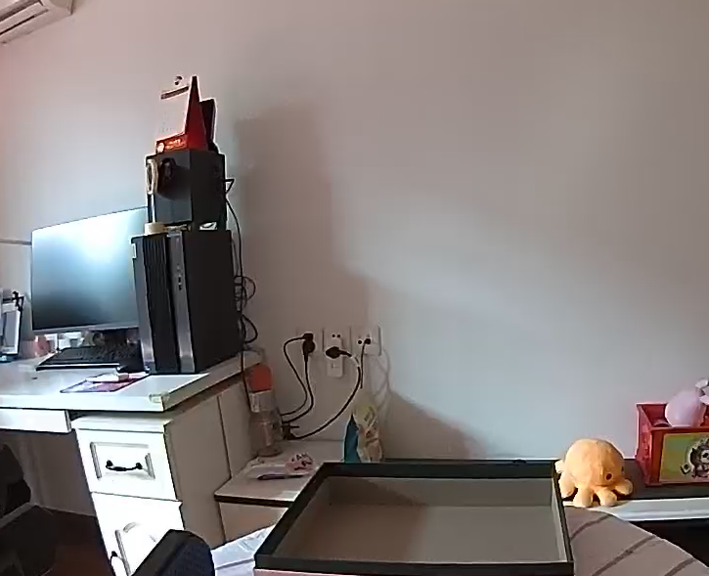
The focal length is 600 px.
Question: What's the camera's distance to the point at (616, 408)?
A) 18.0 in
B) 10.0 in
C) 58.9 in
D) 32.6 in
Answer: C

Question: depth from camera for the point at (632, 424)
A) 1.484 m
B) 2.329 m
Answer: A

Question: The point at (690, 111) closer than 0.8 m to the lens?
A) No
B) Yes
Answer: A

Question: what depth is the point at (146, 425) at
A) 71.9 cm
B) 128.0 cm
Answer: B

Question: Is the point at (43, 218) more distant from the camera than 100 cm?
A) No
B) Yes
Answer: B

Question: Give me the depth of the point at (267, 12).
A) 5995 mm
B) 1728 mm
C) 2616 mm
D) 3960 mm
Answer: B

